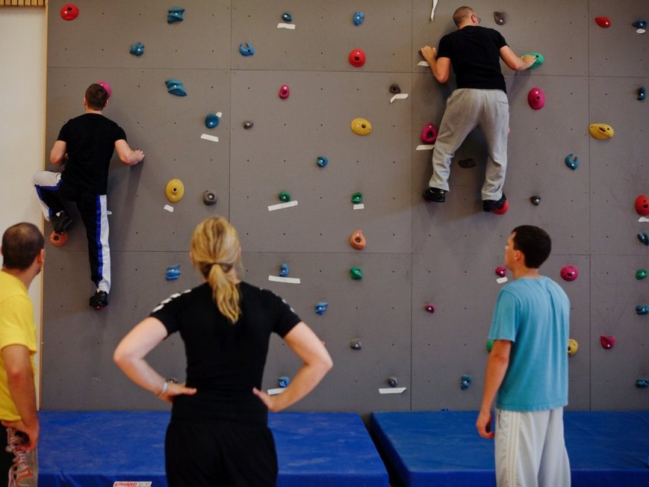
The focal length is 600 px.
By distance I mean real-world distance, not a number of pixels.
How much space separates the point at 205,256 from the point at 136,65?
2859 millimetres

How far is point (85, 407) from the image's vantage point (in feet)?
14.0

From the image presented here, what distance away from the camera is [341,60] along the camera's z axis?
4.41 m

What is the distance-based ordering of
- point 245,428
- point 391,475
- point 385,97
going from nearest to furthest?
point 245,428 → point 391,475 → point 385,97

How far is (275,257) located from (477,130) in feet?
5.81

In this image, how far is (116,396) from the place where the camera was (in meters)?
4.27

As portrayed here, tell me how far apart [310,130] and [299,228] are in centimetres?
73

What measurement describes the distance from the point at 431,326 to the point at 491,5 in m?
2.44

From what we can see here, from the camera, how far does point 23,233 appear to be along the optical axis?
227 cm

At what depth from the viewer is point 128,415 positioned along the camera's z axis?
161 inches

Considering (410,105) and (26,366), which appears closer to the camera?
(26,366)

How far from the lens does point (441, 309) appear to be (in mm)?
4430

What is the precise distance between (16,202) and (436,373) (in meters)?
3.34

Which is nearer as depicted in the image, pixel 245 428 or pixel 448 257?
pixel 245 428

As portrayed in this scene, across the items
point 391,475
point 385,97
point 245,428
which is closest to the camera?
point 245,428

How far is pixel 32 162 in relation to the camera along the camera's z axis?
4344 mm

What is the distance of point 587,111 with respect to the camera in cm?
453

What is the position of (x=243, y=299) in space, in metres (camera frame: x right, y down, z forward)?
(-0.27, 0.19, 2.00)

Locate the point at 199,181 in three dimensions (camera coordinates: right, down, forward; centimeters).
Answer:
(-91, -46, 434)

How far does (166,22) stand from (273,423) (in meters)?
2.97

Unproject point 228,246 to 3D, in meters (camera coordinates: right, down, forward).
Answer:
(-0.32, 0.01, 2.00)

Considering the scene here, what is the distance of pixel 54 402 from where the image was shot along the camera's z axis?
167 inches
